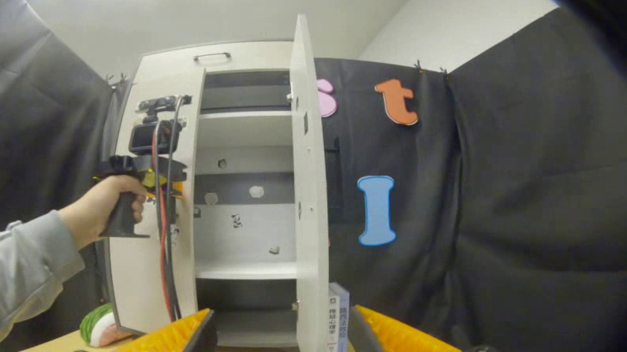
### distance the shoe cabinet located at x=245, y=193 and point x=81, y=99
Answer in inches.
~35.3 inches.

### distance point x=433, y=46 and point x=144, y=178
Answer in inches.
~68.8 inches.

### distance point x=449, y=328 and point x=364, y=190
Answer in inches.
~35.9 inches.

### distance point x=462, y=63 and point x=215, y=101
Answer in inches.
~49.8 inches.

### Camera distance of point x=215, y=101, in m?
~0.808 meters.

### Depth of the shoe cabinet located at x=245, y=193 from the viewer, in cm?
~85.5 centimeters.

